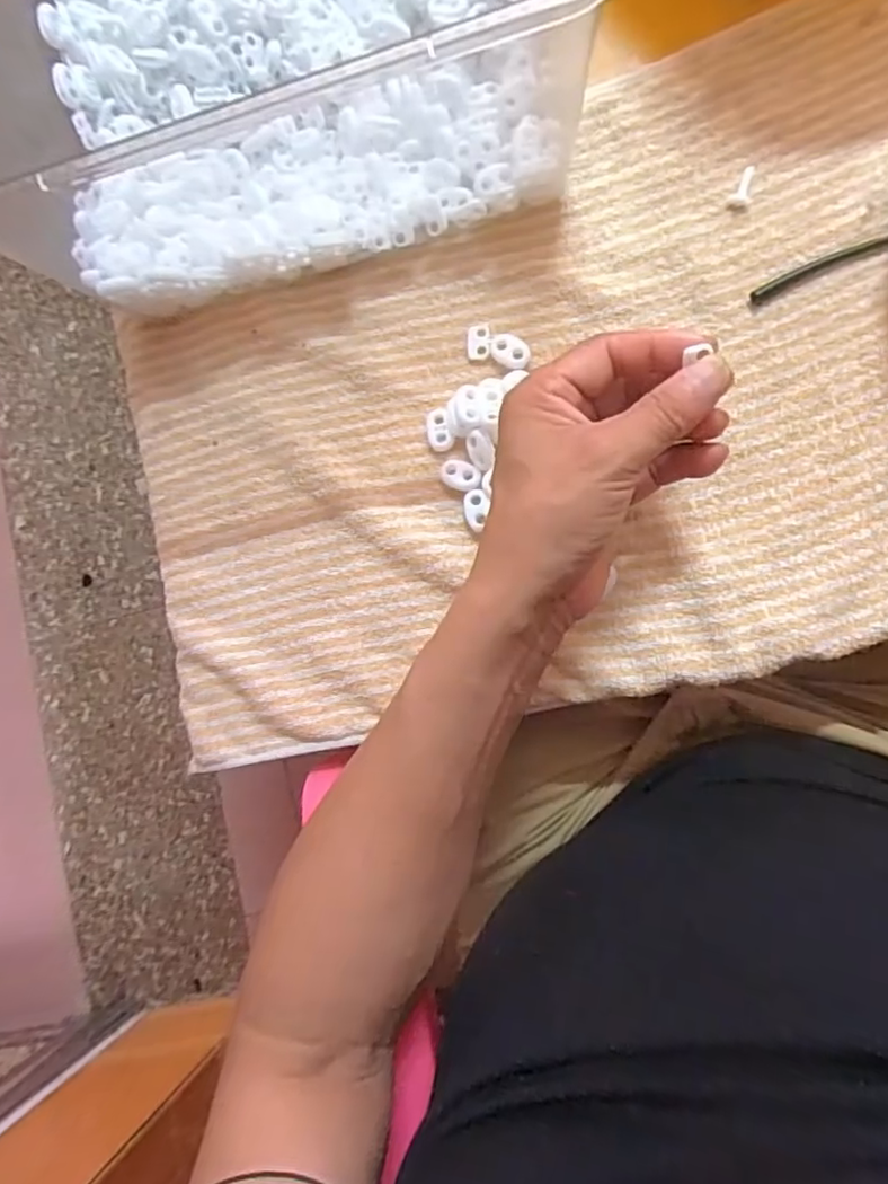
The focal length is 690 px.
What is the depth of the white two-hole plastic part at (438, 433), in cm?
36.8
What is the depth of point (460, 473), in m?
0.363
